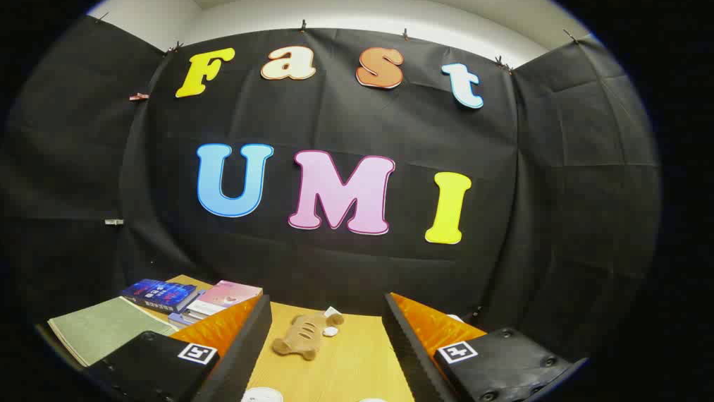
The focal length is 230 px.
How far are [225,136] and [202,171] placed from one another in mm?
186

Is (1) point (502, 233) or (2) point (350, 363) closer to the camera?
(2) point (350, 363)

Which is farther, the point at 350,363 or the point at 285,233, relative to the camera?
the point at 285,233

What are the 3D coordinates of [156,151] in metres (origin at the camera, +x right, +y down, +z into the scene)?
(-0.939, -0.275, 0.764)

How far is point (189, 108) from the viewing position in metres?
0.77

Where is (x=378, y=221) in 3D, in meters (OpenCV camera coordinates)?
(0.077, 0.082, 0.824)

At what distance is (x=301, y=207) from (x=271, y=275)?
32.7 centimetres

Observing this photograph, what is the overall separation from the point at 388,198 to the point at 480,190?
0.40 meters

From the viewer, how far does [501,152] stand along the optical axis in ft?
2.90

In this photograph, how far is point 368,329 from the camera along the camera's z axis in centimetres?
62.9

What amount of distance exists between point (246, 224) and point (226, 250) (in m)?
0.16

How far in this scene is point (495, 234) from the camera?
868 millimetres

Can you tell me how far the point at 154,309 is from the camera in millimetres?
438

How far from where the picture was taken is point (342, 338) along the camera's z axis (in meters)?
0.57

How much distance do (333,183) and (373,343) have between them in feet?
2.02

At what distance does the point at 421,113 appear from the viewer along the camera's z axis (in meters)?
0.86

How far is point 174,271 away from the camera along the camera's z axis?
0.82m

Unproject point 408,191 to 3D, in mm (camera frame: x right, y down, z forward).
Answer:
(190, -40, 839)

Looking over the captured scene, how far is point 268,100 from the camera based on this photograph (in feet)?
2.62

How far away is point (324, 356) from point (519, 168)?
113.3 cm
